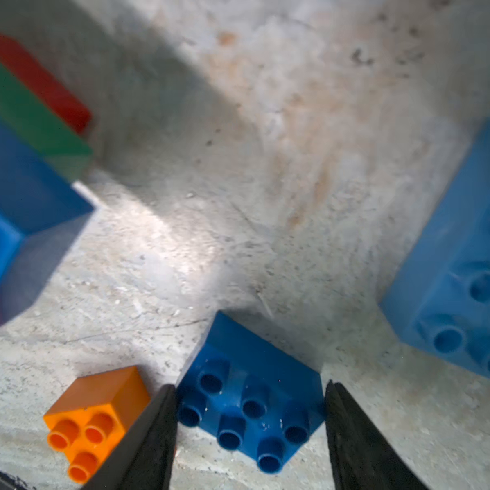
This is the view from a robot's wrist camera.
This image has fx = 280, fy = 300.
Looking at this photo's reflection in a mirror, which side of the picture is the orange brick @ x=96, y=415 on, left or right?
right
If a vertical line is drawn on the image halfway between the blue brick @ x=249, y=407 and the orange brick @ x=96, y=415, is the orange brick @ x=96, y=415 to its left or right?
left
